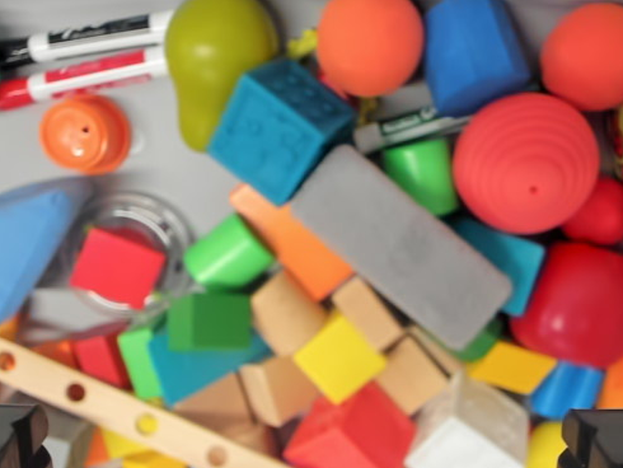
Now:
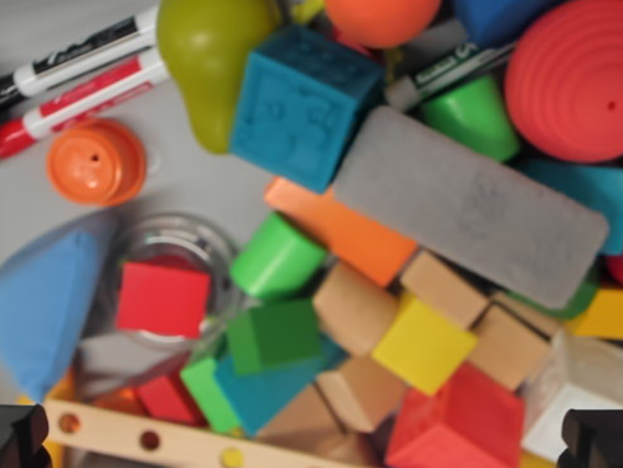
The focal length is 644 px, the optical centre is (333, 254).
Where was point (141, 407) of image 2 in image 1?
[75, 361]
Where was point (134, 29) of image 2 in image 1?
[146, 26]
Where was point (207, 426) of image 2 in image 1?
[131, 390]
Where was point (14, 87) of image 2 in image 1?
[26, 50]
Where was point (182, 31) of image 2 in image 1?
[188, 40]
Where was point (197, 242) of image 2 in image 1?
[161, 224]
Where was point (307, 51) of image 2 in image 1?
[292, 83]
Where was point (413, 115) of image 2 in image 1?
[372, 158]
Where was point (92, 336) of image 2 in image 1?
[45, 287]
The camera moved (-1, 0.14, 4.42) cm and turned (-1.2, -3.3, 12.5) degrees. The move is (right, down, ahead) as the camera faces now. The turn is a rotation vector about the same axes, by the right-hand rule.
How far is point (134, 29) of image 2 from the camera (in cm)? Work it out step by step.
In image 1: (146, 26)
Lens distortion: small
Without the rotation = (146, 26) rotated by (1.2, 3.3, -12.5) degrees = (139, 56)
Parallax in y = 56 - 29 = 27 px
Pixels from centre = 56 - 254 = -198 px
Depth = (focal length × move down - pixels from centre × move ahead) / parallax = (644 × 0.14 - (-198) × 4.42) / 27 = (90.16 - (-875.16)) / 27 = 965.32 / 27 = 35.8 cm
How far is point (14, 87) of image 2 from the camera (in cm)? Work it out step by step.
In image 1: (26, 50)
Lens distortion: small
Without the rotation = (26, 50) rotated by (1.2, 3.3, -12.5) degrees = (31, 107)
Parallax in y = 107 - 87 = 20 px
Pixels from centre = 107 - 254 = -147 px
Depth = (focal length × move down - pixels from centre × move ahead) / parallax = (644 × 0.14 - (-147) × 4.42) / 20 = (90.16 - (-649.74)) / 20 = 739.9 / 20 = 37.0 cm
